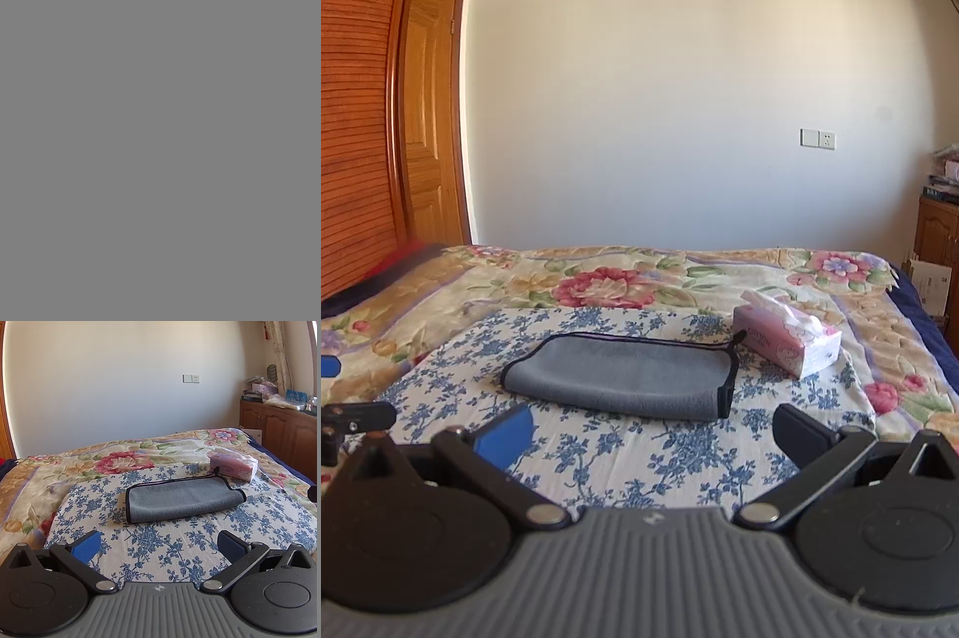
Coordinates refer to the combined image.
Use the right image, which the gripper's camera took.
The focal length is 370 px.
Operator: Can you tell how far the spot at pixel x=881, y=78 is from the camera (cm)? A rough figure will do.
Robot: about 118 centimetres
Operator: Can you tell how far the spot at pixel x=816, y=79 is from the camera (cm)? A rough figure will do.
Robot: about 129 centimetres
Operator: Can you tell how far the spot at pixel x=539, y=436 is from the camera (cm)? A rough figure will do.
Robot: about 39 centimetres
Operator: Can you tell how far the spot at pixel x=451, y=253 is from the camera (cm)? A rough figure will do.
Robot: about 106 centimetres
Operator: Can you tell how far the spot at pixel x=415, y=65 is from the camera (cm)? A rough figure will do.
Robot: about 129 centimetres
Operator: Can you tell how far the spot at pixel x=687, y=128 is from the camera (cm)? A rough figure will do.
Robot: about 157 centimetres
